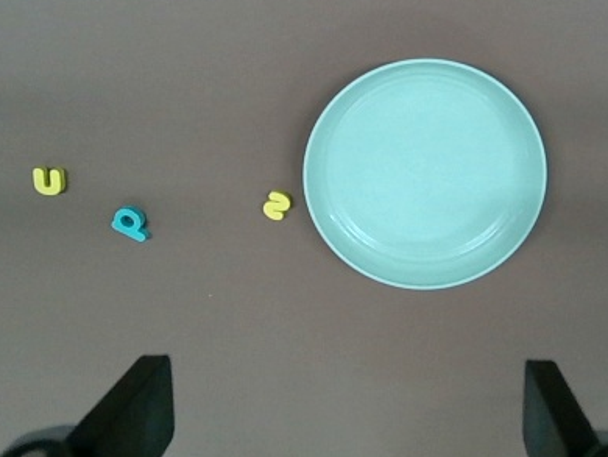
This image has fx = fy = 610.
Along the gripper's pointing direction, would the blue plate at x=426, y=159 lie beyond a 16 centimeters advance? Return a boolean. true
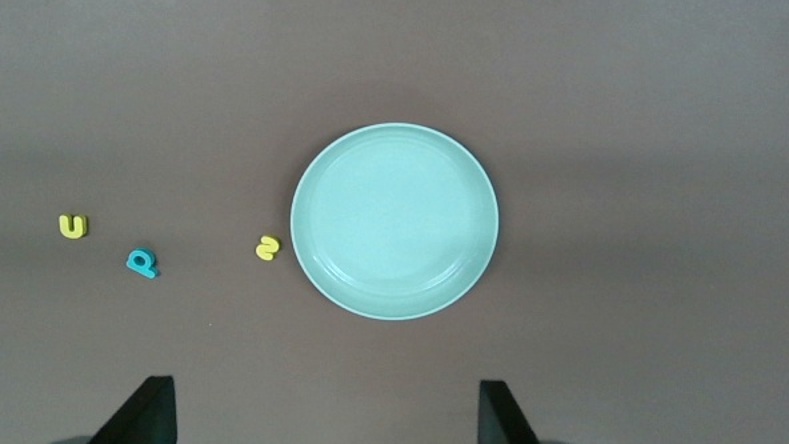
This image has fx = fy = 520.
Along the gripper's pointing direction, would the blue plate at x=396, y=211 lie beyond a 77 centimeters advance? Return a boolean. false
